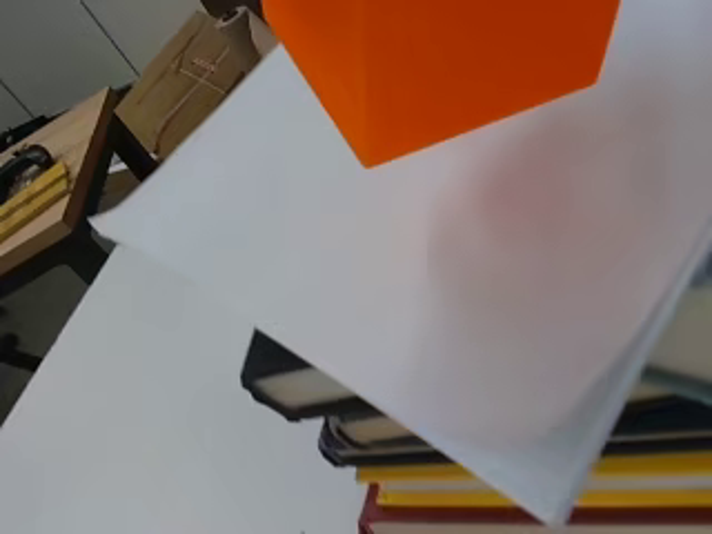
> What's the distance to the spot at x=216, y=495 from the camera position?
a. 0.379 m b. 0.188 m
a
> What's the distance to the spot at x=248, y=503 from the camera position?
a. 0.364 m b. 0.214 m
a
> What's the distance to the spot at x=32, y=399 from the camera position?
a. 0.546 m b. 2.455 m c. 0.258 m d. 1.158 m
a
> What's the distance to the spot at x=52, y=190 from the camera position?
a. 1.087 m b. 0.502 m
a
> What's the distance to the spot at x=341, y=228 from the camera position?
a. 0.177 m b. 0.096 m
a
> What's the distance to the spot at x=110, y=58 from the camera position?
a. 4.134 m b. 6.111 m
a
